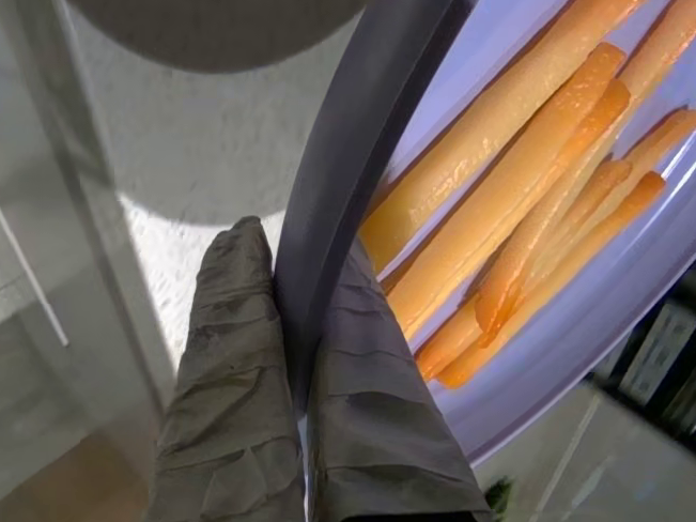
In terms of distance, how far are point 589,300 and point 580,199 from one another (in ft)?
0.18

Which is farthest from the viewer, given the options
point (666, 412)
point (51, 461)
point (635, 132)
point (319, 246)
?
point (51, 461)

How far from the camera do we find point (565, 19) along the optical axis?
6.19 inches

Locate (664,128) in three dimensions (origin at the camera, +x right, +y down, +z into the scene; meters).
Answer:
(0.087, -0.037, 0.218)

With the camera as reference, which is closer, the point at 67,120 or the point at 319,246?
the point at 319,246

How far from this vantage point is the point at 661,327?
0.33m

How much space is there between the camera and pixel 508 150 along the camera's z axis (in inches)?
6.53

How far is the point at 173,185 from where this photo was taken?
270 millimetres

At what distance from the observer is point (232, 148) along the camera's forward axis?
0.933 ft

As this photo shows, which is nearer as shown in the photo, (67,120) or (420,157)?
(420,157)

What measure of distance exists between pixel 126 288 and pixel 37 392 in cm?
133.2

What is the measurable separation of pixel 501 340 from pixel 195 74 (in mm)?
140

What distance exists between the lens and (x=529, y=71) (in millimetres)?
155

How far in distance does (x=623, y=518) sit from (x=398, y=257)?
1167 mm

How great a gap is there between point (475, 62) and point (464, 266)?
4.8cm

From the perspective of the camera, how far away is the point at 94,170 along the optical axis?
249mm

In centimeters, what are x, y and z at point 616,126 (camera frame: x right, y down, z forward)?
(6.2, -3.2, 18.2)

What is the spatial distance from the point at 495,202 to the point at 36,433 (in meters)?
1.64

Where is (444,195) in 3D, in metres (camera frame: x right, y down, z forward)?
(0.019, -0.014, 0.156)

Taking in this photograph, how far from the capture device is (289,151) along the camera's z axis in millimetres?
314

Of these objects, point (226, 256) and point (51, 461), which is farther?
point (51, 461)

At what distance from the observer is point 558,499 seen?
1275 millimetres

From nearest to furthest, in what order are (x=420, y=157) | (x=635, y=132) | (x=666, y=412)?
(x=420, y=157)
(x=635, y=132)
(x=666, y=412)
